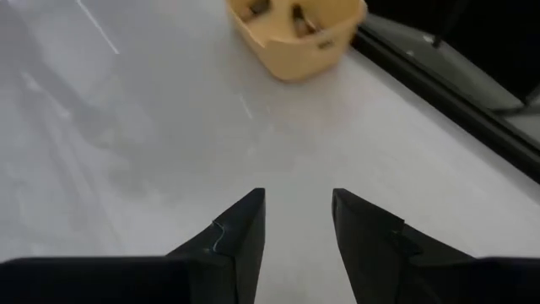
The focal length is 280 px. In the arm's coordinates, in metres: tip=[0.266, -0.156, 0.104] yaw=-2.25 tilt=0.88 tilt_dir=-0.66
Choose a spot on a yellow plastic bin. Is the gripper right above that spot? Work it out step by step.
Yellow plastic bin: pixel (295, 56)
Going straight down, the gripper lands at: (289, 252)
Gap right in the picture ≈ 0.009 m
Gap up in the picture ≈ 0.164 m
Picture right, in the arm's axes = (cos(yaw), sin(yaw)) = (cos(-2.25), sin(-2.25)) = (-0.628, -0.778)
Picture up, in the arm's axes = (-sin(yaw), cos(yaw)) = (0.778, -0.628)
Move = gap right × picture right + gap up × picture up = 0.009 × (-0.628, -0.778) + 0.164 × (0.778, -0.628) = (0.122, -0.110) m
Target = tip + move = (0.266, -0.156) + (0.122, -0.110) = (0.388, -0.266) m
Distance to move = √(0.122² + (-0.110)²) = 0.164 m
Lined up (within 0.02 m)? 0.164 ≥ 0.02, so no
